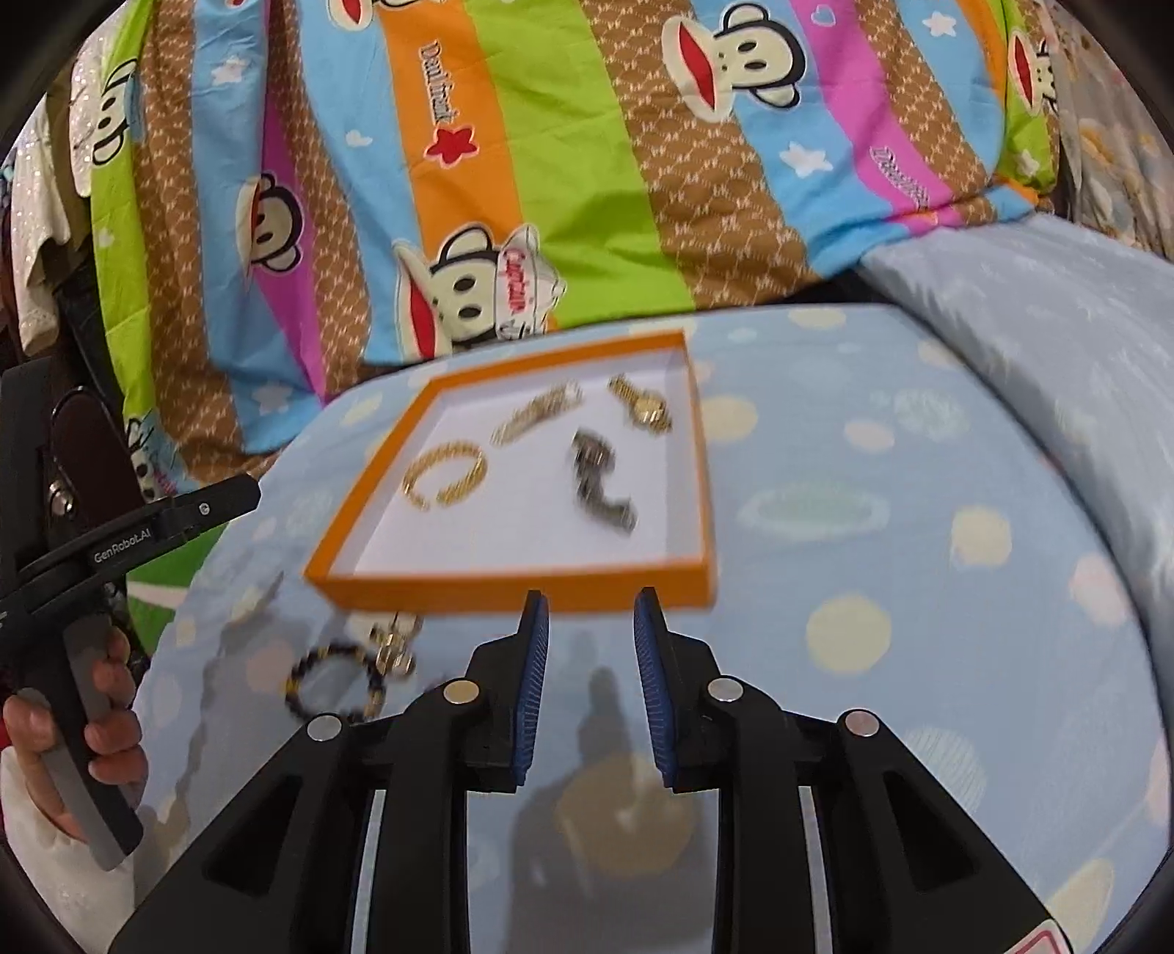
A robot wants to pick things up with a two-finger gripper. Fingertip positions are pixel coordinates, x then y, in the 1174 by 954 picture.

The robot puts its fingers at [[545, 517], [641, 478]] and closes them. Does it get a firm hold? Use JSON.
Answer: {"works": true}

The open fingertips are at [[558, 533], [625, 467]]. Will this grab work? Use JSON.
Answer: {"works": false, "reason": "slips"}

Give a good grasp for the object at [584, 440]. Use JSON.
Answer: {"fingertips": [[542, 512], [642, 473]]}

